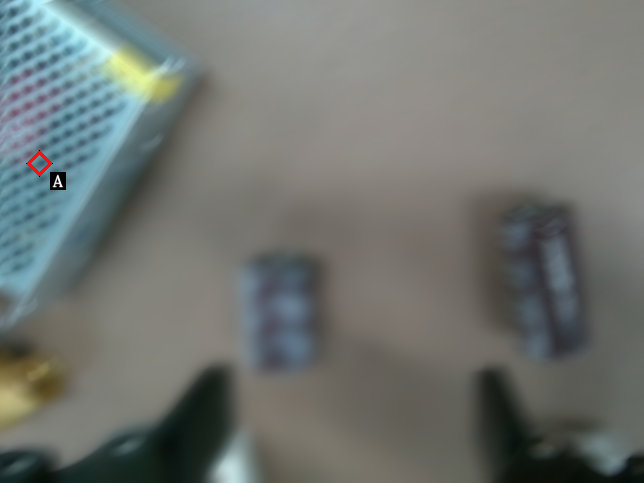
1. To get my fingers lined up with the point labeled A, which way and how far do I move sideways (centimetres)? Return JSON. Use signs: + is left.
{"left_cm": 12.9}
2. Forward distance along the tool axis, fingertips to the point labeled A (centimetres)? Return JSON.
{"value_cm": 5.4}
